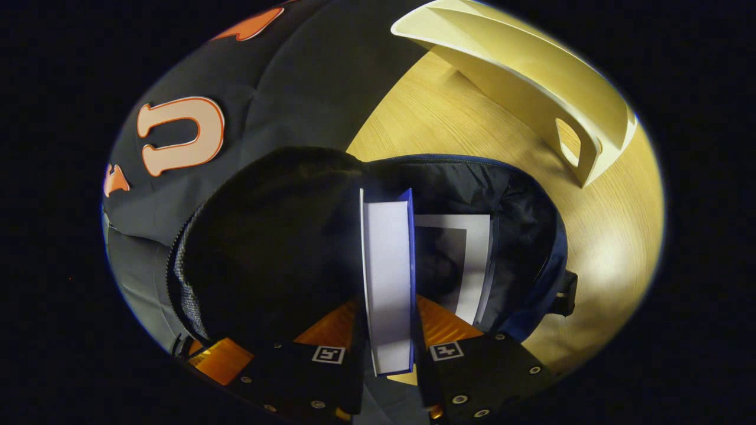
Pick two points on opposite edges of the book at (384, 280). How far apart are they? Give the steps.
True size: about 3.4 cm
Endpoints: (363, 282), (414, 279)
Size in pixels = sqrt((414 - 363)^2 + (282 - 279)^2) = 51 px
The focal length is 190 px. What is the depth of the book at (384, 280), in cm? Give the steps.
Distance from the camera = focal length * true size / size in pixels = 190 * 3.4 / 51 = 12.7 cm
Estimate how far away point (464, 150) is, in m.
0.240
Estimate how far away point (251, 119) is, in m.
0.313
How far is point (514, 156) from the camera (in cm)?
17.8
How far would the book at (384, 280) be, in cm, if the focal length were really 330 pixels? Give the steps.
Distance from the camera = focal length * true size / size in pixels = 330 * 3.4 / 51 = 22.0 cm
